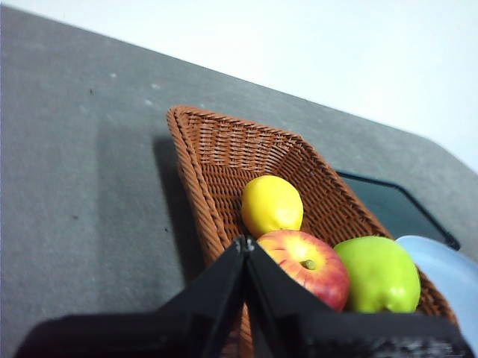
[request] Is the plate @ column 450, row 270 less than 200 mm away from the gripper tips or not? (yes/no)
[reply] no
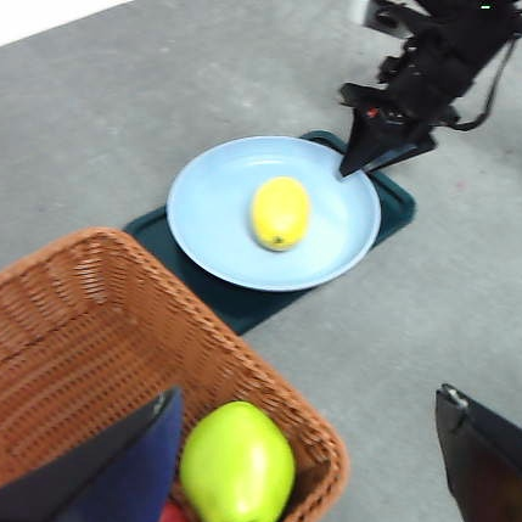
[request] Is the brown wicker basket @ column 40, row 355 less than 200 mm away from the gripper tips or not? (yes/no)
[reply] no
